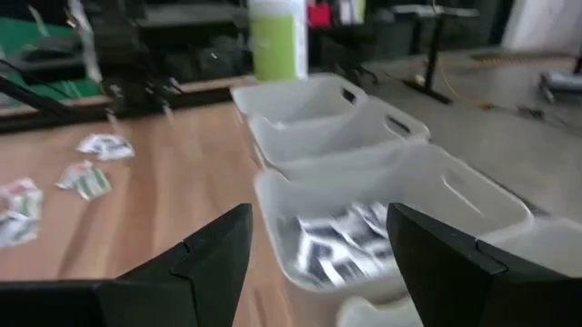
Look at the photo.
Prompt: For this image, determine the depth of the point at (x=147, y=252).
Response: 12 in

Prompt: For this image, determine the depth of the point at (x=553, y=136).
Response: 88 in

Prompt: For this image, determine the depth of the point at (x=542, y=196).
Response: 65 in

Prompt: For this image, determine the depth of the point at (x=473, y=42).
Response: 166 in

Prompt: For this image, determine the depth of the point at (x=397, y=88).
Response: 131 in

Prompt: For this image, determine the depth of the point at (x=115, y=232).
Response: 13 in

